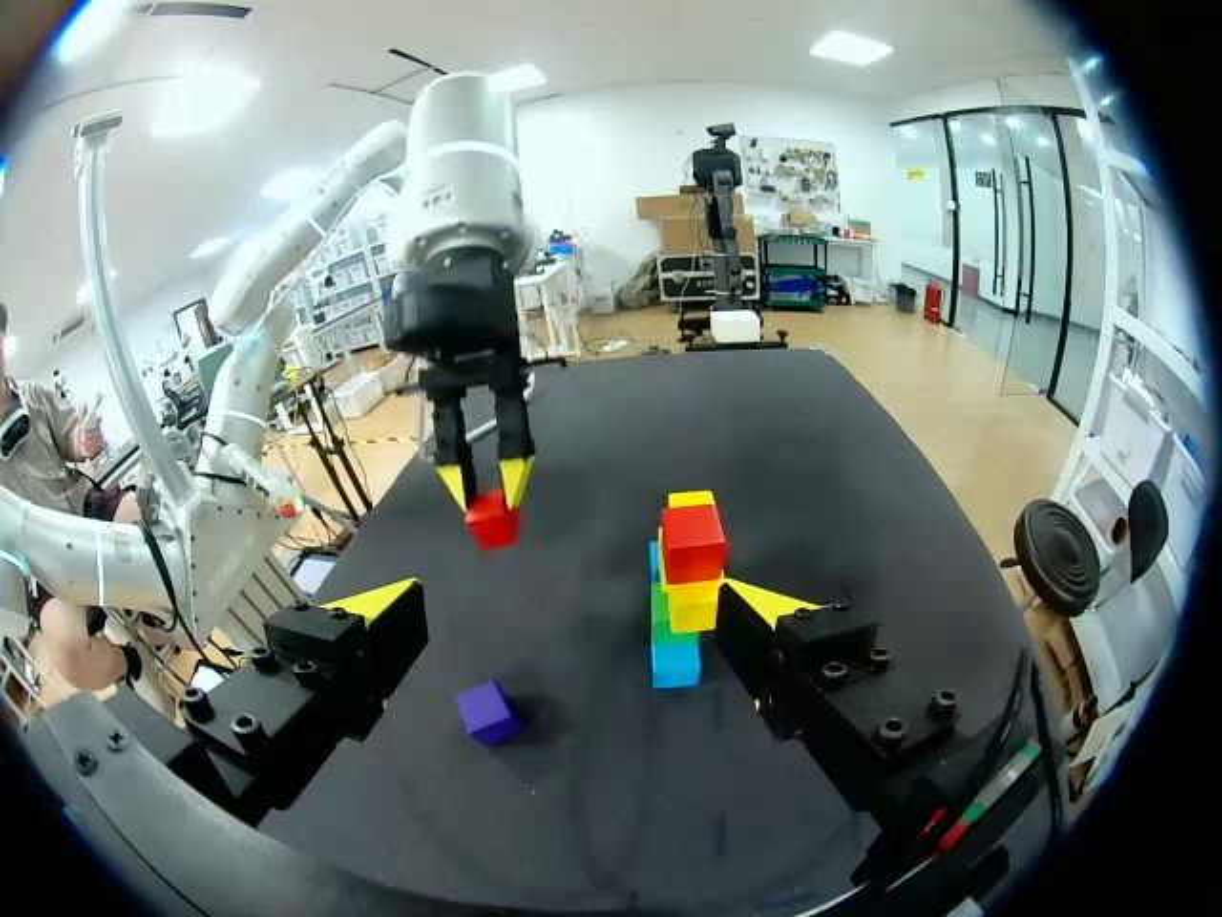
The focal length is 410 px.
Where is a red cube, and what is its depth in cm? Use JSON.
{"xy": [694, 539], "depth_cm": 19.1}
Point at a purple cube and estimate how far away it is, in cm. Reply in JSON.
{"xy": [489, 721], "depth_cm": 19.6}
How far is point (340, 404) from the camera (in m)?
2.708
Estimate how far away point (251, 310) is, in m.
0.493
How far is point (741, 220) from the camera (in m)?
3.062
